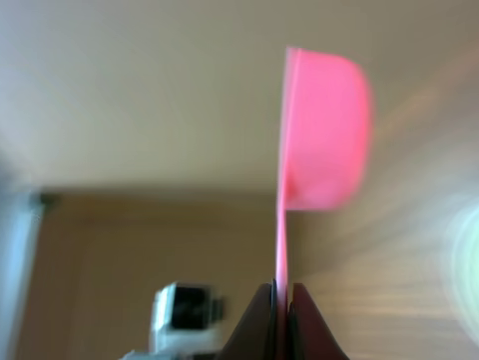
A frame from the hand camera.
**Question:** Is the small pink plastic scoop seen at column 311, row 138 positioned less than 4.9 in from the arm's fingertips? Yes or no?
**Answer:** yes

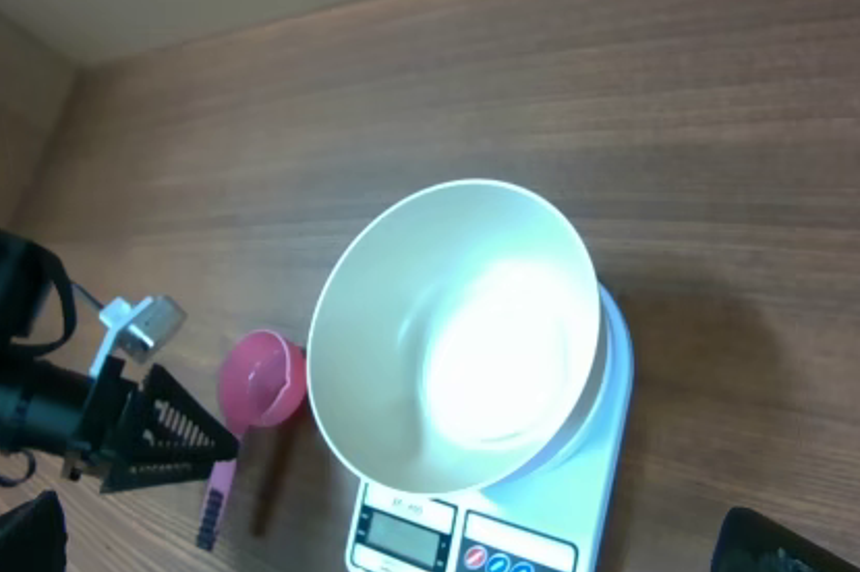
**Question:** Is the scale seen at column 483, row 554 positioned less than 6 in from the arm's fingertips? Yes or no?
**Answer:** no

